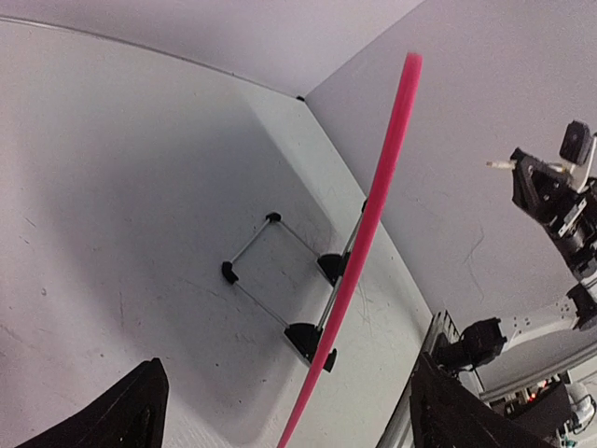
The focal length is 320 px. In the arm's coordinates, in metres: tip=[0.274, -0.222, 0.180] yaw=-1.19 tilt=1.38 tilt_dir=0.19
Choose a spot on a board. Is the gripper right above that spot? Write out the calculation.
Board: at (413, 64)
Going straight down, the gripper lands at: (122, 420)
Error right in the image ≈ -0.024 m, ignoring height (the point only appears right of the landing spot because of the viewpoint)
Error up in the image ≈ 0.068 m
Image right, in the arm's axes = (cos(yaw), sin(yaw)) = (cos(-1.19), sin(-1.19)) = (0.372, -0.928)
Image up, in the arm's axes = (-sin(yaw), cos(yaw)) = (0.928, 0.372)
Move = error right · image right + error up · image up = -0.024 · (0.372, -0.928) + 0.068 · (0.928, 0.372) = (0.054, 0.048) m
Target = tip + move = (0.274, -0.222) + (0.054, 0.048) = (0.328, -0.174) m
Length of the move = √(0.054² + 0.048²) = 0.072 m
Lined up (within 0.02 m)? 0.072 ≥ 0.02, so no
